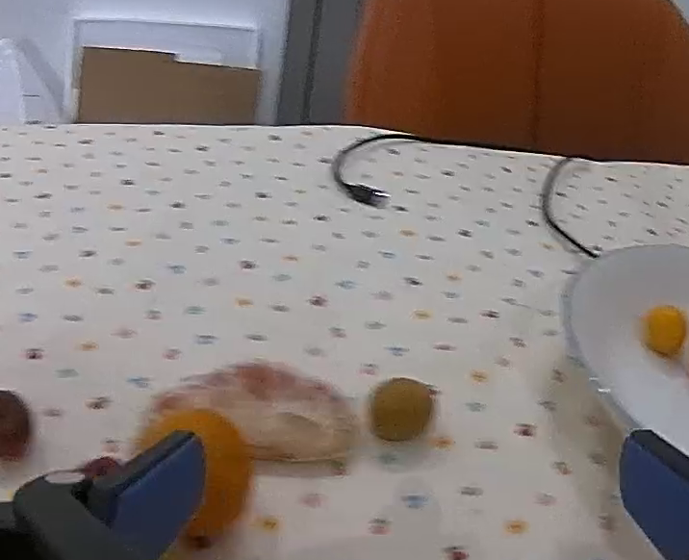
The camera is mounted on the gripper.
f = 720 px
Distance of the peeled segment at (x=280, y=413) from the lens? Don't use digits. twenty-seven centimetres
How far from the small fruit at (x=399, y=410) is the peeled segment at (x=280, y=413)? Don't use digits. five centimetres
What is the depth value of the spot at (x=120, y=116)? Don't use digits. one hundred sixty-two centimetres
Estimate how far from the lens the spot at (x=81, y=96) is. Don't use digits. one hundred fifty-nine centimetres
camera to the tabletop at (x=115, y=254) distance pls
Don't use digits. thirty-seven centimetres
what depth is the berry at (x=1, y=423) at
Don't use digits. twenty-four centimetres
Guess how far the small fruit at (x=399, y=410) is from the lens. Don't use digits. twenty-seven centimetres
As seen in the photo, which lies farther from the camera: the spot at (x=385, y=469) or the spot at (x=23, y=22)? the spot at (x=23, y=22)
